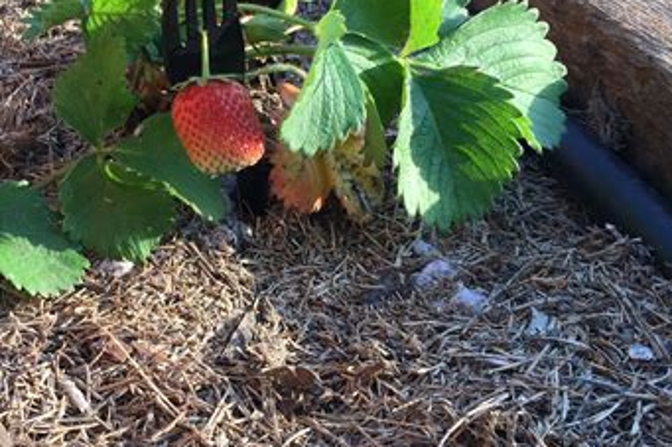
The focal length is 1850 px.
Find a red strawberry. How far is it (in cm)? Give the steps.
Location: (217, 127)
Endpoints: (192, 85), (243, 168)
Size in the image = sqrt((243 - 192)^2 + (168 - 85)^2) = 97 px
Real size: about 3.1 cm
Distance from the camera = focal length * real size / size in the image = 1850 * 3.1 / 97 = 59.1 cm
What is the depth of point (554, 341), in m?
0.587
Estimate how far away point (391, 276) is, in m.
0.618
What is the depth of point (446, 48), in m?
0.612
